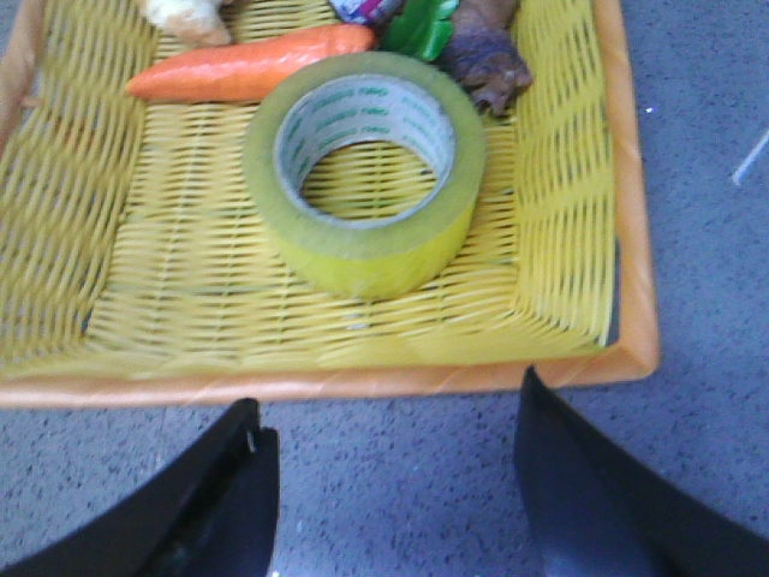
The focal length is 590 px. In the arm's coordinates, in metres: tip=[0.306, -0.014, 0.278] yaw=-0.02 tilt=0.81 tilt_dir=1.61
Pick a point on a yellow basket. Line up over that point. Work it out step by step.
Yellow basket: at (148, 293)
Where the gripper would land: (418, 506)
Gap right in the image ≈ -0.129 m
Gap up in the image ≈ 0.099 m
Image right, in the arm's axes = (cos(yaw), sin(yaw)) = (cos(-0.02), sin(-0.02)) = (1.000, -0.020)
Image up, in the arm's axes = (-sin(yaw), cos(yaw)) = (0.020, 1.000)
Move = gap right · image right + gap up · image up = -0.129 · (1.000, -0.020) + 0.099 · (0.020, 1.000) = (-0.127, 0.102) m
Goal = tip + move = (0.306, -0.014) + (-0.127, 0.102) = (0.179, 0.088) m
Distance to move = √((-0.127)² + 0.102²) = 0.163 m
Lined up already (within 0.02 m)? 0.163 ≥ 0.02, so no
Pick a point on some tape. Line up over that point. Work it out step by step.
Tape: at (316, 114)
Where the gripper would land: (418, 506)
Gap right in the image ≈ -0.041 m
Gap up in the image ≈ 0.175 m
Image right, in the arm's axes = (cos(yaw), sin(yaw)) = (cos(-0.02), sin(-0.02)) = (1.000, -0.020)
Image up, in the arm's axes = (-sin(yaw), cos(yaw)) = (0.020, 1.000)
Move = gap right · image right + gap up · image up = -0.041 · (1.000, -0.020) + 0.175 · (0.020, 1.000) = (-0.038, 0.176) m
Goal = tip + move = (0.306, -0.014) + (-0.038, 0.176) = (0.268, 0.162) m
Distance to move = √((-0.038)² + 0.176²) = 0.180 m
Lined up already (within 0.02 m)? 0.180 ≥ 0.02, so no
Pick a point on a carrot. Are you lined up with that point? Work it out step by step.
Carrot: at (236, 72)
Where the gripper would land: (418, 506)
Gap right in the image ≈ -0.088 m
Gap up in the image ≈ 0.217 m
Image right, in the arm's axes = (cos(yaw), sin(yaw)) = (cos(-0.02), sin(-0.02)) = (1.000, -0.020)
Image up, in the arm's axes = (-sin(yaw), cos(yaw)) = (0.020, 1.000)
Move = gap right · image right + gap up · image up = -0.088 · (1.000, -0.020) + 0.217 · (0.020, 1.000) = (-0.084, 0.219) m
Goal = tip + move = (0.306, -0.014) + (-0.084, 0.219) = (0.222, 0.205) m
Distance to move = √((-0.084)² + 0.219²) = 0.235 m
Lined up (within 0.02 m)? 0.235 ≥ 0.02, so no
